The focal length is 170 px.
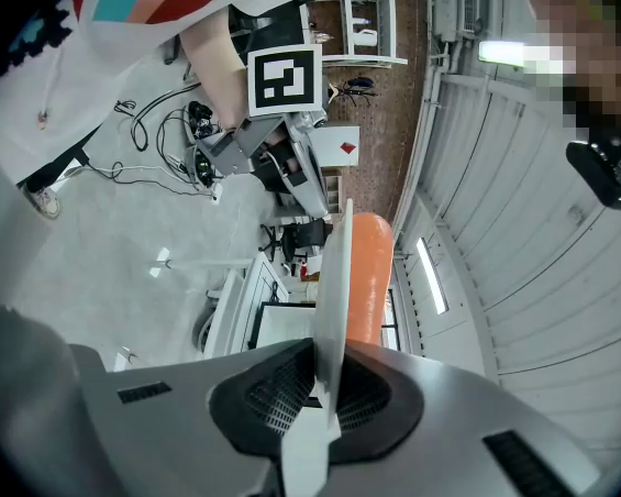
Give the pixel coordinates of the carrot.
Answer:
[368, 272]

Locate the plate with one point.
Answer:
[333, 274]

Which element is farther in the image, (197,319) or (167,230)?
(197,319)

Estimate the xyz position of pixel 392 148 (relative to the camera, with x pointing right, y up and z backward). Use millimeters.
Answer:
(1330, 1654, -2333)

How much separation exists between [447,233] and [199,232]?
2998mm

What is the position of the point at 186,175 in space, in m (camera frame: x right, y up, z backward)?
(-1.017, 0.603, -1.138)

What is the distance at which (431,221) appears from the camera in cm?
214.2

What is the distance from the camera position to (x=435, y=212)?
2207 mm

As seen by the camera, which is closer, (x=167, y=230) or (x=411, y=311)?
(x=167, y=230)

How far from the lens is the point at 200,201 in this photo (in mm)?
1345

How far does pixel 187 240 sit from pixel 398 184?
3309 millimetres

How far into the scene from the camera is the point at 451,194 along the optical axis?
73.30 inches

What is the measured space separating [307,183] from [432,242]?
3049 millimetres

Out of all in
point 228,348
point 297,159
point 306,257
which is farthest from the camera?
point 306,257

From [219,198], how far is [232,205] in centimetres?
26.8

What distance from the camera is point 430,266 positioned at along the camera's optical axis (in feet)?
6.359

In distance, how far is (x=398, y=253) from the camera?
149.48 inches

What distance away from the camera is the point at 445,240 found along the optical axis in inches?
74.09

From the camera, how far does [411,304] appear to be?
10.318 feet
